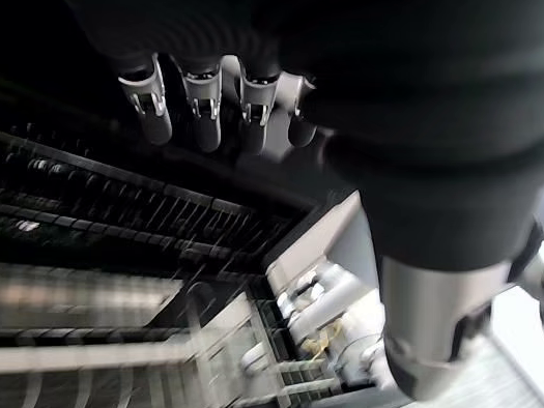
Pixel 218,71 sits 14.9 centimetres from the camera.
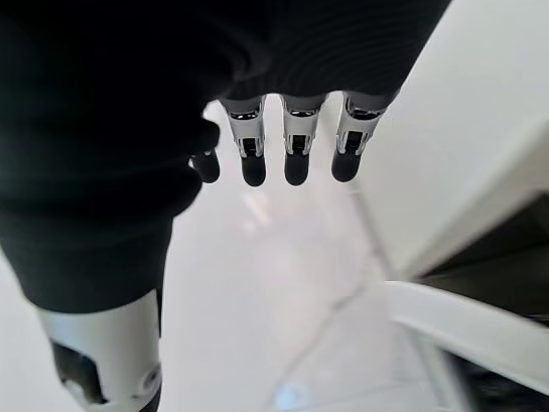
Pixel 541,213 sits 21.8 centimetres from the camera.
